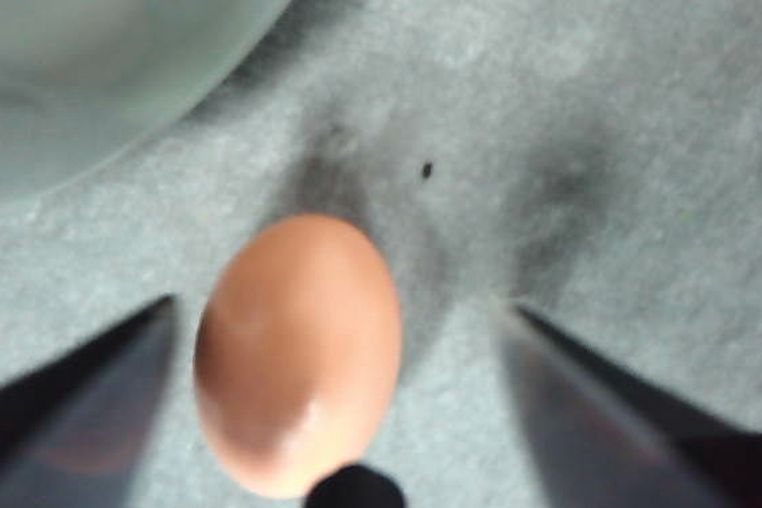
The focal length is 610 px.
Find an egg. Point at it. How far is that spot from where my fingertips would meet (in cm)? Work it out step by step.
Where the fingertips would meet: pixel (346, 309), depth ≈ 13.4 cm
Egg: pixel (299, 338), depth ≈ 11.4 cm
Ahead = object depth − fingertip depth = 11.4 − 13.4 = -2.0 cm
Right of the fingertips ≈ -0.9 cm
Down from the fingertips ≈ 0.2 cm
Straight-line distance = √(ahead² + right² + down²) = √((-2.0)² + (-0.9)² + 0.2²) = 2.2 cm
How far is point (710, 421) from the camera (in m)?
0.085
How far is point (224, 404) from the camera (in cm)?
11.7
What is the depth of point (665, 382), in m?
0.137
